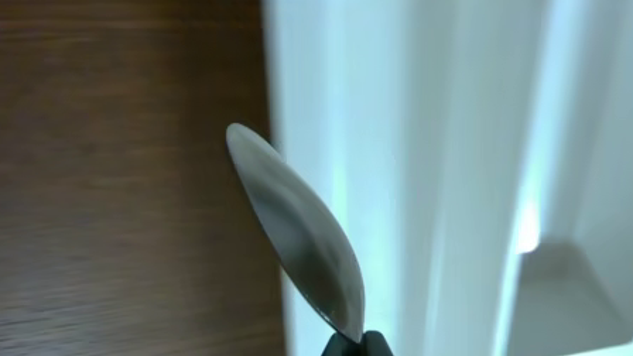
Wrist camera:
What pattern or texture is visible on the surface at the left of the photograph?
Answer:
The surface shows faint, blurred horizontal streaks resembling wood grain.
Can you tell how far the point at (x=222, y=191) is from the camera in mm? Don't use digits.
Answer:
two hundred seven millimetres
Tell me the distance from the viewpoint to the point at (x=575, y=311). Answer in mm. Don't use digits.
Answer:
two hundred twenty-nine millimetres
What's the distance from my viewpoint to the flat silver utensil @ (x=297, y=226) in mm? Don't use digits.
Answer:
ninety-one millimetres
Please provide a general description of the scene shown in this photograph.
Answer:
A smooth, elongated metallic object resembling part of a utensil is held by a dark gripper at the lower edge of the view. Behind it, a blurred surface occupies the left side, while a container with raised edges and a recessed interior occupies the right.
Under 300 millimetres from the camera, the point at (x=160, y=321)?
Answer:
yes
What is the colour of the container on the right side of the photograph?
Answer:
White, with a pale bluish tint
